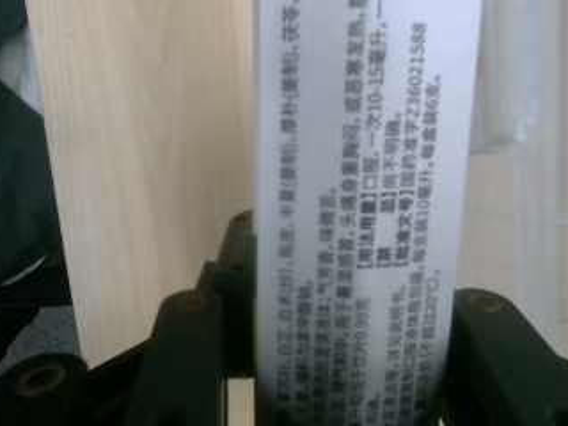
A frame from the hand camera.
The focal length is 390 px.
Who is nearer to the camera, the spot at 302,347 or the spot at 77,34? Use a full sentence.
Of the spot at 302,347 and the spot at 77,34, the one in front from the camera's view is the spot at 302,347.
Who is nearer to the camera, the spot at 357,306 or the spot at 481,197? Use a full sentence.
Of the spot at 357,306 and the spot at 481,197, the one in front from the camera's view is the spot at 357,306.
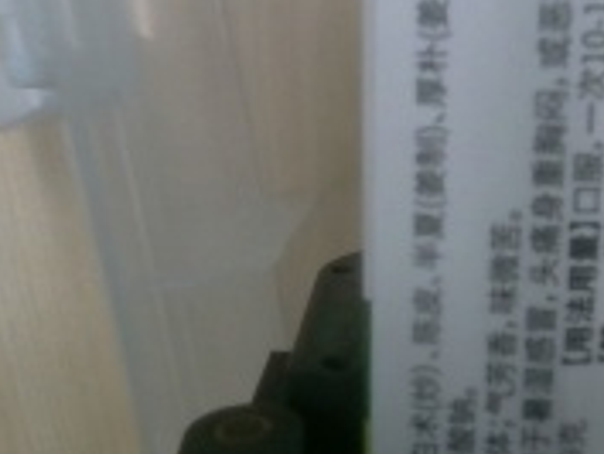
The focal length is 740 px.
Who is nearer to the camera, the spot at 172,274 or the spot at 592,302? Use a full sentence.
Of the spot at 172,274 and the spot at 592,302, the one in front from the camera's view is the spot at 592,302.
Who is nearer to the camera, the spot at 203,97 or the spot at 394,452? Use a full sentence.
Of the spot at 203,97 and the spot at 394,452, the one in front from the camera's view is the spot at 394,452.
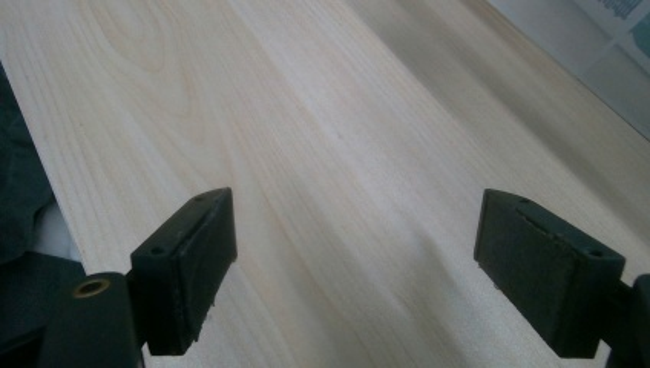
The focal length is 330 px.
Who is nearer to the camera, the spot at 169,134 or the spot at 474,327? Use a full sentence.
Of the spot at 169,134 and the spot at 474,327, the one in front from the camera's view is the spot at 474,327.
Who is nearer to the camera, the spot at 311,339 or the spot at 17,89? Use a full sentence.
Of the spot at 311,339 and the spot at 17,89, the one in front from the camera's view is the spot at 311,339.
